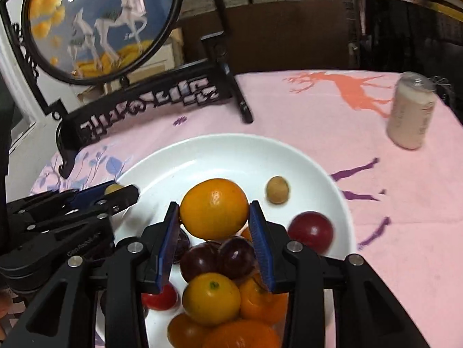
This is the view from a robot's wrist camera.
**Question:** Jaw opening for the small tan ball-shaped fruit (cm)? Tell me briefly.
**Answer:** About 2.4 cm across.

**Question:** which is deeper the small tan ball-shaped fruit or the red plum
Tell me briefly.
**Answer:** The small tan ball-shaped fruit is farther.

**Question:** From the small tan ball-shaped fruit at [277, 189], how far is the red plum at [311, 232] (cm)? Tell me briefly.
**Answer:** Close to 6.1 cm.

